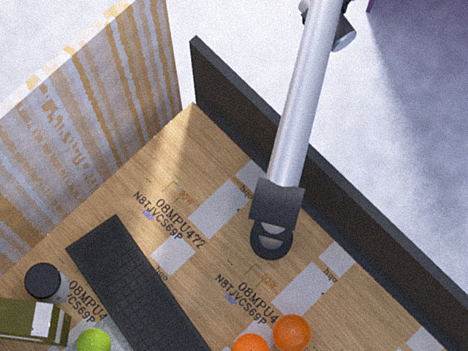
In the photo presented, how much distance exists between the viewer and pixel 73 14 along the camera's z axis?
3030mm

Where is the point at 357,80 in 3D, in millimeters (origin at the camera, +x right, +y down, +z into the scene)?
(380, -293, 2977)

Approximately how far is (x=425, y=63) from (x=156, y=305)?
1.38 meters

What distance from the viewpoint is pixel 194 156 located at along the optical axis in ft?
6.91

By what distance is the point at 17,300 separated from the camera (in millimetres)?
1807

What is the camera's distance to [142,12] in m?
1.71

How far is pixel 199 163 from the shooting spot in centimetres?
210.2

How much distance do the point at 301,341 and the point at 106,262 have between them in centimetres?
43.7

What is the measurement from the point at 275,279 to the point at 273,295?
32 mm

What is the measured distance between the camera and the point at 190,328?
2.00m

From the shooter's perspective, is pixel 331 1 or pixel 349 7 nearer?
pixel 331 1

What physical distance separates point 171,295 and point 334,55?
4.080 feet

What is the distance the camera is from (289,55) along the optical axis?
117.99 inches

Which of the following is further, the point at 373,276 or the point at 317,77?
the point at 373,276

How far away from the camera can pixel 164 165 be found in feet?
6.89

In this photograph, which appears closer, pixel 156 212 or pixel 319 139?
pixel 156 212

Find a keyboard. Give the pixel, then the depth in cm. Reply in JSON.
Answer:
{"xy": [133, 290], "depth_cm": 201.4}

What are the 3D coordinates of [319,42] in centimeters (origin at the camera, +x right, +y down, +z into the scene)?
(14.1, -22.0, 159.7)
